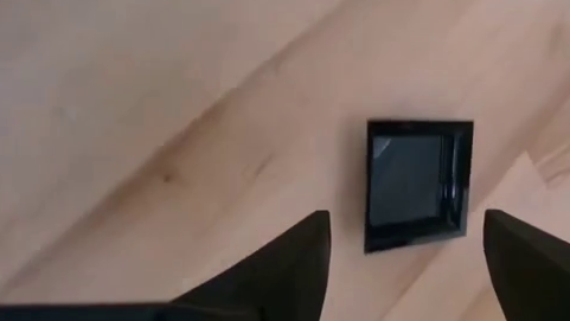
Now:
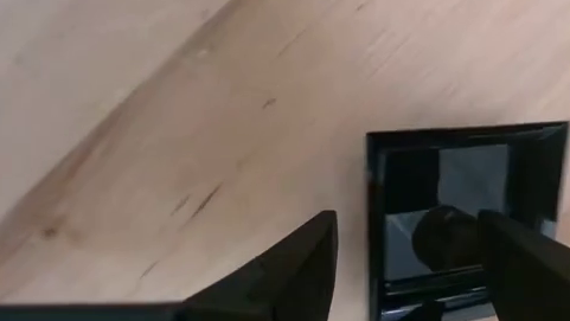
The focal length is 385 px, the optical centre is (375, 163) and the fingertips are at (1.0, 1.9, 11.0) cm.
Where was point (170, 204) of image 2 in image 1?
[241, 166]
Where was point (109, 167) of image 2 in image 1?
[209, 138]
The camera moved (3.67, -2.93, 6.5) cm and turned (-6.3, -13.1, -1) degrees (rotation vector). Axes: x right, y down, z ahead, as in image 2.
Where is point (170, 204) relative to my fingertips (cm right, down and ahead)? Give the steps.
Match in image 1: (241, 166)
Lens distortion: small
Without the rotation = (241, 166) rotated by (6.3, 13.1, 1) degrees = (334, 123)
Shift in x = 334 − 170 = 164 px
Pixels from centre = 334 − 375 = -41 px
Depth = (focal length × move right − pixels from centre × move ahead) / shift = (385 × 3.67 − (-41) × 6.5) / 164 = (1412.95 − (-266.5)) / 164 = 1679.45 / 164 = 10.2 cm
Right of the camera = (x − centre x) × depth / focal length = (170 − 375) × 10.2 / 385 = -5.4 cm
Down from the camera = (y − centre y) × depth / focal length = (204 − 163) × 10.2 / 385 = 1.1 cm
From the fingertips = (right, down, depth) − fingertips = (-5.4, 1.1, 10.2) − (1.0, 1.9, 11.0) = (-6.4, -0.8, -0.8) cm
Between the fingers? no
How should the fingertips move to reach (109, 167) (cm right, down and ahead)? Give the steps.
Match in image 1: (209, 138)
Lens distortion: small
Without the rotation = (209, 138) rotated by (6.3, 13.1, 1) degrees = (305, 96)
Shift in x = 305 − 109 = 196 px
Pixels from centre = 305 − 375 = -70 px
Depth = (focal length × move right − pixels from centre × move ahead) / shift = (385 × 3.67 − (-70) × 6.5) / 196 = (1412.95 − (-455)) / 196 = 1867.95 / 196 = 9.5 cm
Right of the camera = (x − centre x) × depth / focal length = (109 − 375) × 9.5 / 385 = -6.6 cm
Down from the camera = (y − centre y) × depth / focal length = (167 − 163) × 9.5 / 385 = 0.1 cm
From the fingertips = (right, down, depth) − fingertips = (-6.6, 0.1, 9.5) − (1.0, 1.9, 11.0) = (-7.6, -1.8, -1.5) cm
Between the fingers? no
